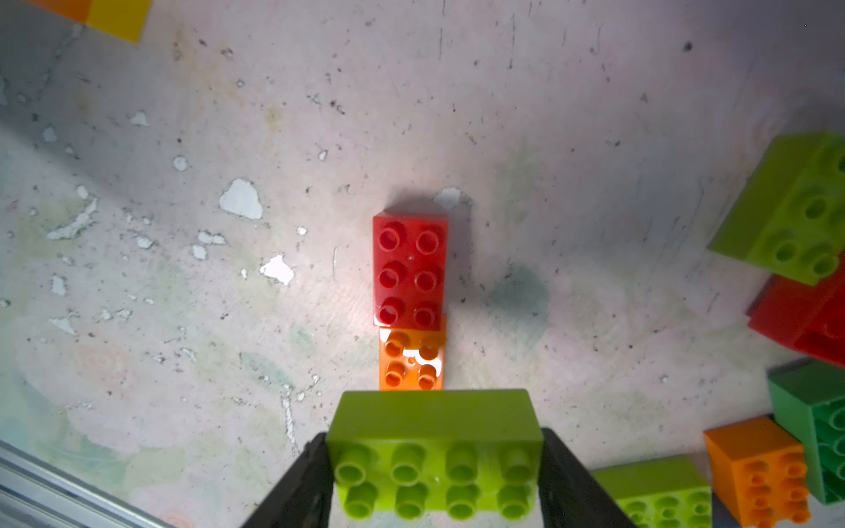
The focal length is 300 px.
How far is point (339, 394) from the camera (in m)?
0.18
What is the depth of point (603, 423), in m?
0.17
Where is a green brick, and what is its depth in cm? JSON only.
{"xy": [661, 492], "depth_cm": 15.9}
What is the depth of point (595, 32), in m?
0.12
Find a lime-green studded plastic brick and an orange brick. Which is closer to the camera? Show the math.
Lime-green studded plastic brick: at (438, 449), depth ≈ 8.0 cm
Orange brick: at (412, 350), depth ≈ 14.1 cm
Comparison: 8.0 < 14.1
Answer: lime-green studded plastic brick
